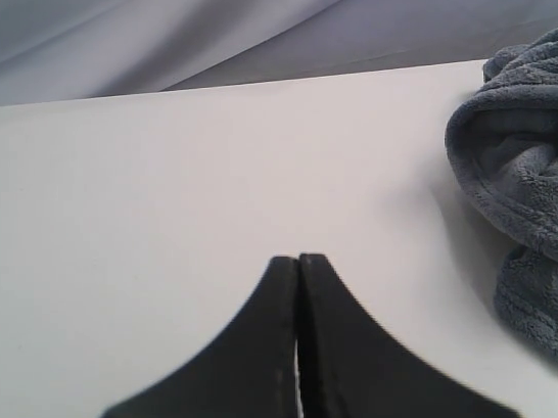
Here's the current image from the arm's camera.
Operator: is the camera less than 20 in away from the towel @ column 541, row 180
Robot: yes
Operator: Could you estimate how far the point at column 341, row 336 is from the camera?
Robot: 8.0 cm
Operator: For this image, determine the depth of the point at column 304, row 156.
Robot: 51.4 cm
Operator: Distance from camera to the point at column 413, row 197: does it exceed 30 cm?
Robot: yes
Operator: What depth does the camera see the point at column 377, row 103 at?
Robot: 58.8 cm
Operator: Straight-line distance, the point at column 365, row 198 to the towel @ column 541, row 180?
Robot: 15.4 cm
